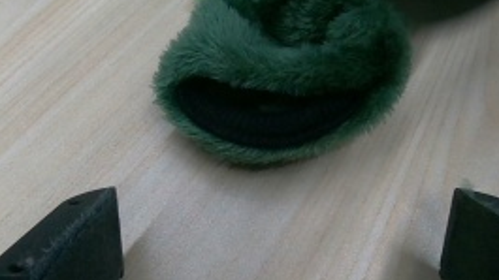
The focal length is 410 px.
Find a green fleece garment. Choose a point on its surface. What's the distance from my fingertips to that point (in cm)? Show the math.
Where the fingertips would meet: pixel (281, 213), depth ≈ 11.4 cm
Green fleece garment: pixel (281, 77), depth ≈ 10.1 cm
Ahead = object depth - fingertip depth = 10.1 - 11.4 = -1.3 cm
Right of the fingertips ≈ -0.1 cm
Down from the fingertips ≈ -3.4 cm
Straight-line distance = √(ahead² + right² + down²) = √((-1.3)² + (-0.1)² + (-3.4)²) = 3.6 cm
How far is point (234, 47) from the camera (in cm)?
10.0
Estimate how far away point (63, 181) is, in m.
0.115
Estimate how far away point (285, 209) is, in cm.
11.1
